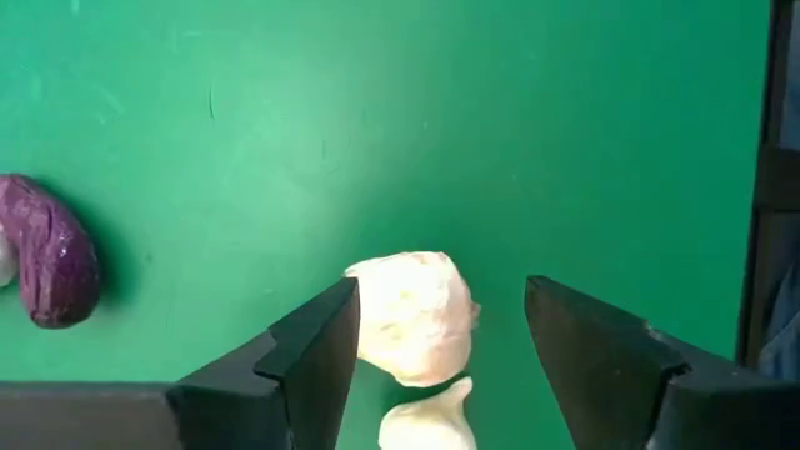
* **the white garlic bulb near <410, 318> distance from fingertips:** 0.015 meters
